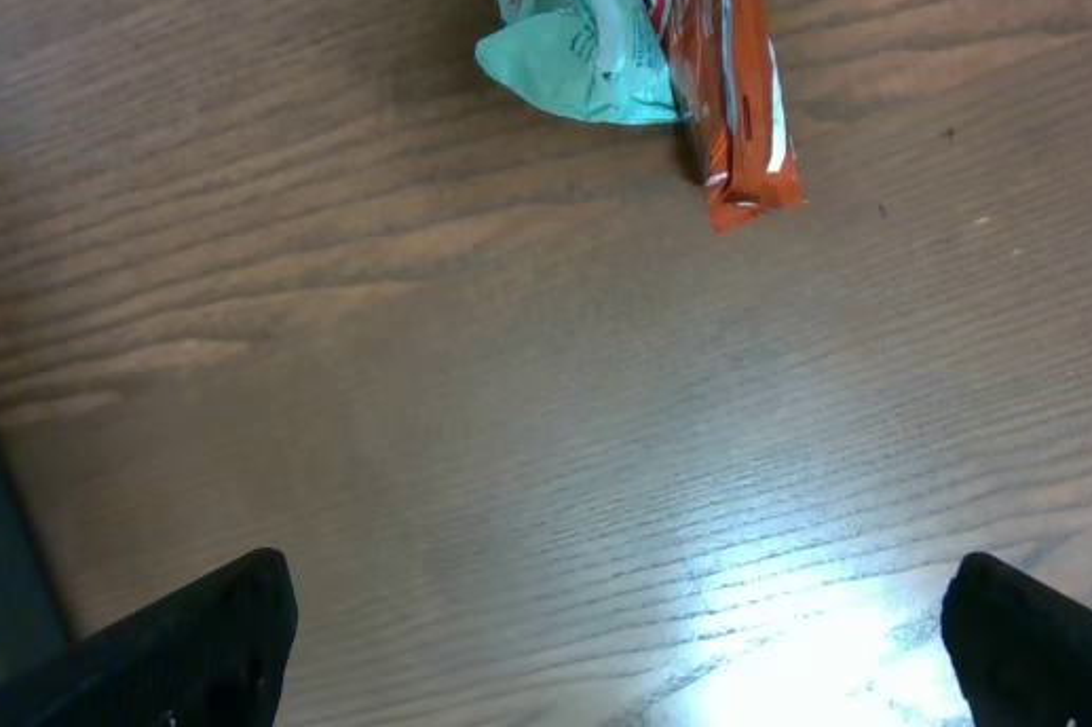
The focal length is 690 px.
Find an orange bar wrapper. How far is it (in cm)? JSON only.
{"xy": [704, 1], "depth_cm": 23.5}
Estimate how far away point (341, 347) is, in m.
0.276
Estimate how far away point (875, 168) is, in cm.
26.1
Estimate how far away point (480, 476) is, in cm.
27.6
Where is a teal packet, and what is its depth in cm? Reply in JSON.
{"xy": [573, 53], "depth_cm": 22.4}
